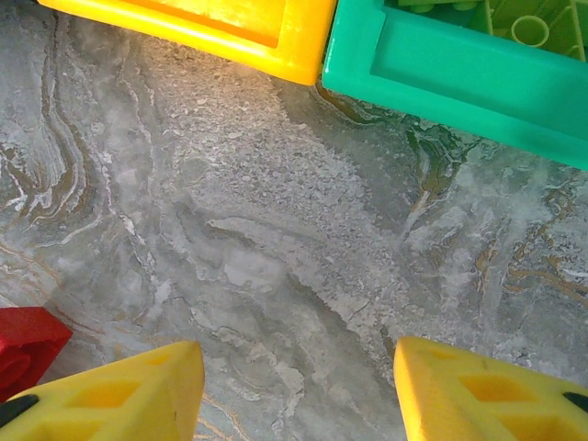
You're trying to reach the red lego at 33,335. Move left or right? left
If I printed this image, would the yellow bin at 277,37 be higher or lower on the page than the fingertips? higher
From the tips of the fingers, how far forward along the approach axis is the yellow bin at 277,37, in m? about 0.069 m
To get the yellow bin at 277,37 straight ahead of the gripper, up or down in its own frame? up
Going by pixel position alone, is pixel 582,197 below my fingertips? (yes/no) no
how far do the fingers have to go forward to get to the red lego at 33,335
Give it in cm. about 2.7 cm
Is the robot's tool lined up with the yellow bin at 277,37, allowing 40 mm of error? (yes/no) no
